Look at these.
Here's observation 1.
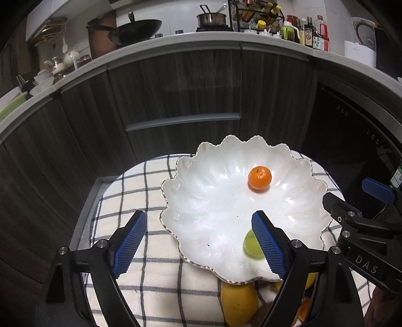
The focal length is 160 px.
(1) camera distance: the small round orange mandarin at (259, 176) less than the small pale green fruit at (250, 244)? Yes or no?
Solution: no
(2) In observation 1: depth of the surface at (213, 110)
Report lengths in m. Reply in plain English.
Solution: Roughly 0.686 metres from the viewpoint.
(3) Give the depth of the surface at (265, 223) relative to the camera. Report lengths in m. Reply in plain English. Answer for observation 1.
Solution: 0.092 metres.
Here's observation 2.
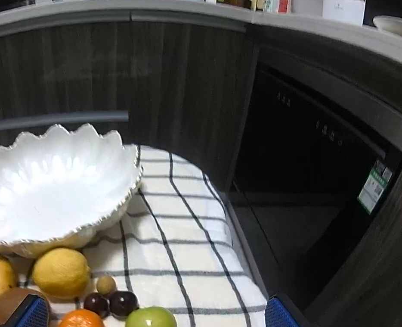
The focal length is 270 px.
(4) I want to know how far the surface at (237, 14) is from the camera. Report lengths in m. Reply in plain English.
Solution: Close to 0.743 metres.
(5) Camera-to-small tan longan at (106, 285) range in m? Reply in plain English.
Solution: Close to 0.242 metres.
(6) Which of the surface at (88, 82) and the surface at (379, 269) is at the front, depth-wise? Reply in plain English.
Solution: That's the surface at (379, 269).
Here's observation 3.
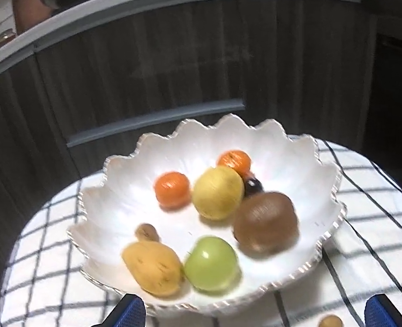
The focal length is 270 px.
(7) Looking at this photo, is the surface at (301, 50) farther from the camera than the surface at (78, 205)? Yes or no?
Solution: yes
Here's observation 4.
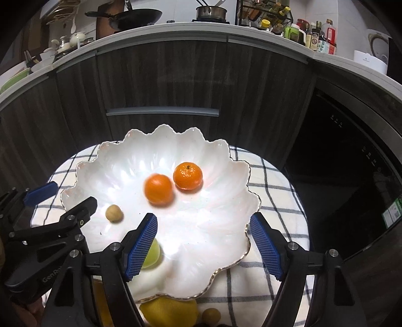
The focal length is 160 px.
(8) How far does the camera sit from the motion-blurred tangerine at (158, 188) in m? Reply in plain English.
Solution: I'd estimate 0.214 metres.
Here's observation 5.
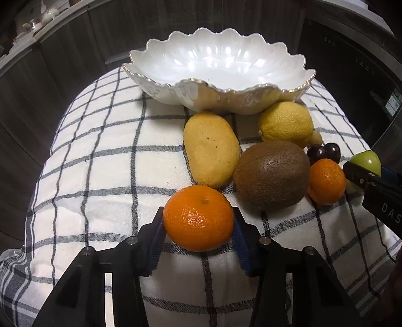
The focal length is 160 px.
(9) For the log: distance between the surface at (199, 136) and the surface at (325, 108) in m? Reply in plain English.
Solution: 0.257 metres or so.
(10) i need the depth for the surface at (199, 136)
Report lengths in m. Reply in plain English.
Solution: Close to 0.136 metres.
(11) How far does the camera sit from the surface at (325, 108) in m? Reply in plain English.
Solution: Close to 0.214 metres.
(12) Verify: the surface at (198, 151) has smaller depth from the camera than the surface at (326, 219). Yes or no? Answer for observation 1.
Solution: no
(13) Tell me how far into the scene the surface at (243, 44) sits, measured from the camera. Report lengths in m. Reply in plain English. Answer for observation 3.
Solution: About 0.695 metres.
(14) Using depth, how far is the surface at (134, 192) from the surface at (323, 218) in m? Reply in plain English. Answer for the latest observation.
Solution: They're about 0.191 metres apart.
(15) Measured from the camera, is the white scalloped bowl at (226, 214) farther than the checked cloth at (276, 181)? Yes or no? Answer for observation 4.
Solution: no
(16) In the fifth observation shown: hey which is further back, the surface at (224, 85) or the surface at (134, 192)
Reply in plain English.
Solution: The surface at (224, 85) is further.
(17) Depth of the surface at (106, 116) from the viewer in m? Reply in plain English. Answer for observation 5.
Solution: About 0.210 metres from the camera.
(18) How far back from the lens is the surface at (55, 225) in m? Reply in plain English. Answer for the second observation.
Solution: The depth is 0.315 metres.
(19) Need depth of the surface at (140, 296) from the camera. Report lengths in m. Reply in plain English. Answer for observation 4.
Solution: About 0.101 metres from the camera.
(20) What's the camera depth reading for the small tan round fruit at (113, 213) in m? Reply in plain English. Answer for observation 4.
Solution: Around 0.201 metres.
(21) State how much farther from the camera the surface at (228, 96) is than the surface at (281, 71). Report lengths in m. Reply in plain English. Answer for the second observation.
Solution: About 0.222 metres.
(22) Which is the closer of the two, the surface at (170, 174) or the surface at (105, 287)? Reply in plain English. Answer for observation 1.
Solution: The surface at (105, 287), I think.
